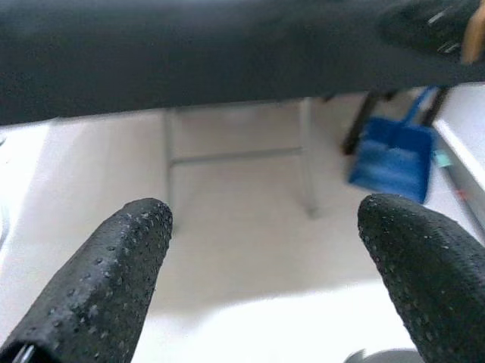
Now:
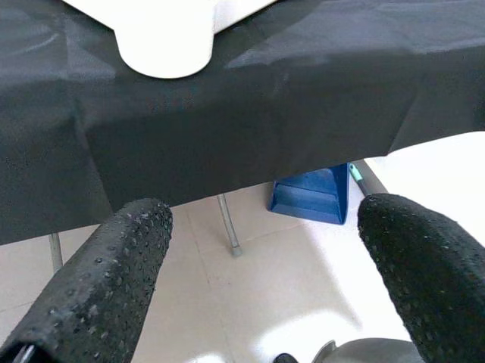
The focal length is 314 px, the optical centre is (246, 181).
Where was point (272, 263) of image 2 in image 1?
[346, 230]
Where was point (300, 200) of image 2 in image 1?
[381, 177]
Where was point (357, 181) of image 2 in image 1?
[441, 168]
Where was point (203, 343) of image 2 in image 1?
[277, 284]
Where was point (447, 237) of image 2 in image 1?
on the gripper
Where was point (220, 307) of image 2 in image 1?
[295, 258]
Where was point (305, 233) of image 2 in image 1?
hidden
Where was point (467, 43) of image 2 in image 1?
out of view
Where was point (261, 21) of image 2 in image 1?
out of view
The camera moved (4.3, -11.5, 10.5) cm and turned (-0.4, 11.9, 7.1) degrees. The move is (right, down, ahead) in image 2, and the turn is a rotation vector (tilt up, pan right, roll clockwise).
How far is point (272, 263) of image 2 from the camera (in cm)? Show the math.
Match in image 1: (346, 230)
Lens distortion: small
Corrected for the turn = (346, 230) rotated by (0.4, -11.9, -7.1) degrees = (283, 217)
Shift in y = 217 - 263 = -46 px
Pixels from centre = 217 - 181 = 36 px
Depth = (focal length * move down - pixels from centre * move ahead) / shift = (314 * (-11.5) - 36 * 10.5) / (-46) = (-3611 - 378) / (-46) = -3989 / (-46) = 86.7 cm
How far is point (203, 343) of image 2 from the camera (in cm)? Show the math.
Match in image 1: (277, 284)
Lens distortion: small
Corrected for the turn = (277, 284) rotated by (0.4, -11.9, -7.1) degrees = (224, 281)
Shift in y = 281 - 343 = -62 px
Pixels from centre = 281 - 181 = 100 px
Depth = (focal length * move down - pixels from centre * move ahead) / shift = (314 * (-11.5) - 100 * 10.5) / (-62) = (-3611 - 1050) / (-62) = -4661 / (-62) = 75.2 cm
